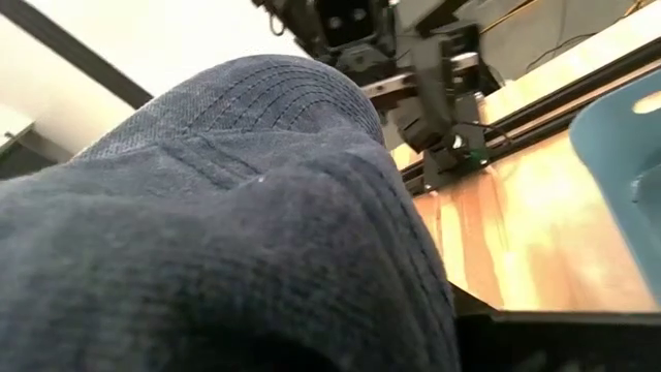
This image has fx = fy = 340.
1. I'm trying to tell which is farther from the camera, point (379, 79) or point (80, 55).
Point (80, 55)
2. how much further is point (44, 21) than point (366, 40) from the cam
~0.262 m
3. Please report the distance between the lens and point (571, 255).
~0.402 m
